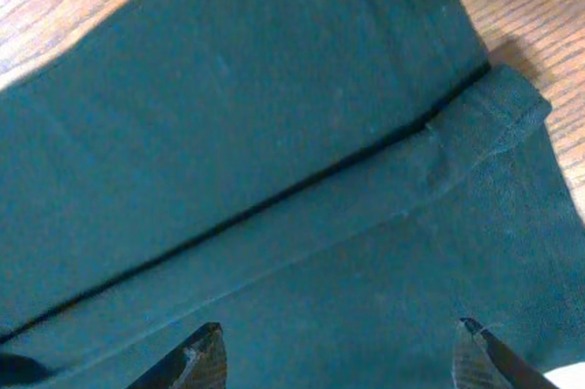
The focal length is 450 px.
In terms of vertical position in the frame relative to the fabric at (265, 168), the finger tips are further down.
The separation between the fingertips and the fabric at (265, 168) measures 0.163 m.
